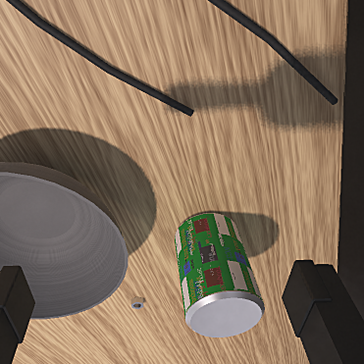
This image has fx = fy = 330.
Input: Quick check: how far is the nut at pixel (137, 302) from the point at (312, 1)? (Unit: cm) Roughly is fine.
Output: I'd say 38 cm.
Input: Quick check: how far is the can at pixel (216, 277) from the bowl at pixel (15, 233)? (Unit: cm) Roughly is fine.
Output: I'd say 22 cm.
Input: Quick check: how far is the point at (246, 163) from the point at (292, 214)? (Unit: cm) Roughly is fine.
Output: I'd say 10 cm.
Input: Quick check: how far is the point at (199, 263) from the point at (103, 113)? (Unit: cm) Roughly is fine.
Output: I'd say 16 cm.
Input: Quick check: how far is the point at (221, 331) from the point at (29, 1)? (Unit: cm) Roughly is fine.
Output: I'd say 32 cm.
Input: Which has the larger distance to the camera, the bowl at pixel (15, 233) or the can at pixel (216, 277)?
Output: That would be the bowl.
